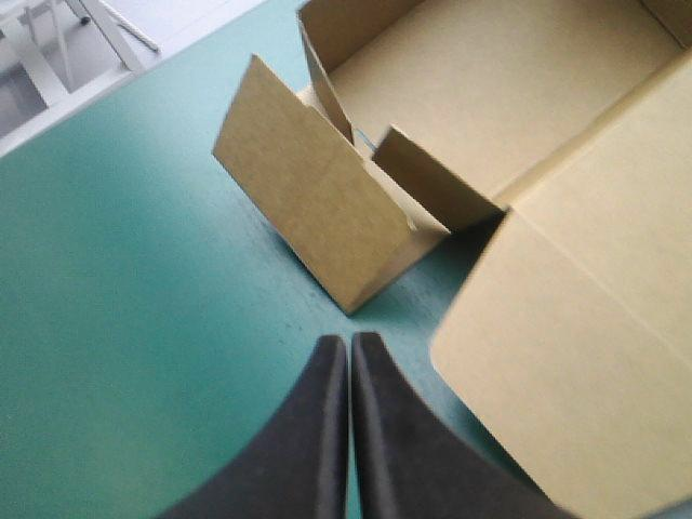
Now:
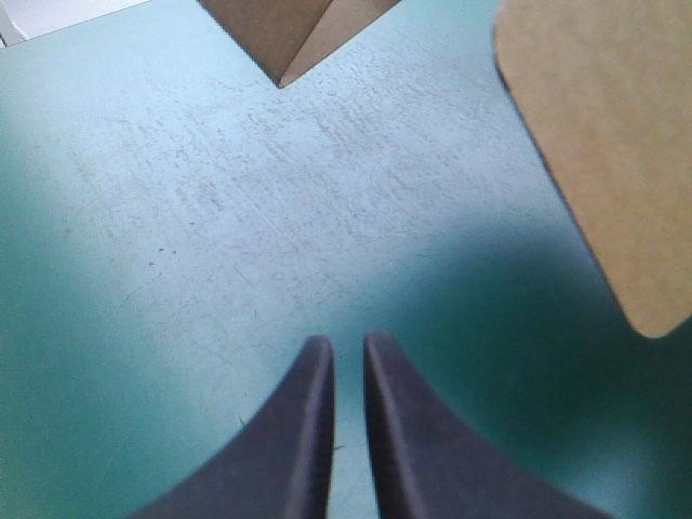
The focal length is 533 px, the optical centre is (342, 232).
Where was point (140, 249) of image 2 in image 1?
[274, 333]
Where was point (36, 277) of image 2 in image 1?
[189, 364]
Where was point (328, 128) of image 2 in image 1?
hidden
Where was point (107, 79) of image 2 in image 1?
[215, 128]
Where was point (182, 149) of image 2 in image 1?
hidden
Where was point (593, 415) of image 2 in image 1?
out of view
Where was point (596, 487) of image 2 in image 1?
out of view
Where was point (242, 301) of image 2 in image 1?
hidden
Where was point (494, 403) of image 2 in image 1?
out of view
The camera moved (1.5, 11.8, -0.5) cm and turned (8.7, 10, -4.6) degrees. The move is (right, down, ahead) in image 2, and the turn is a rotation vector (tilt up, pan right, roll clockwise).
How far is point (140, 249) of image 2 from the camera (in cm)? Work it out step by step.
In image 1: (274, 333)
Lens distortion: small
With the camera's turn undone = (274, 333) rotated by (-8.7, -10, 4.6) degrees = (159, 416)
Parallax in y = 416 - 249 = 167 px
Pixels from centre = 416 - 232 = 184 px
Depth = (focal length · move down - pixels from centre · move ahead) / parallax = (533 · 11.8 - 184 · (-0.5)) / 167 = (6289.4 - (-92)) / 167 = 6381.4 / 167 = 38.2 cm
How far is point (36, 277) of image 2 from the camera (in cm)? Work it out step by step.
In image 1: (189, 364)
Lens distortion: small
With the camera's turn undone = (189, 364) rotated by (-8.7, -10, 4.6) degrees = (55, 449)
Parallax in y = 449 - 277 = 172 px
Pixels from centre = 449 - 232 = 217 px
Depth = (focal length · move down - pixels from centre · move ahead) / parallax = (533 · 11.8 - 217 · (-0.5)) / 172 = (6289.4 - (-108.5)) / 172 = 6397.9 / 172 = 37.2 cm
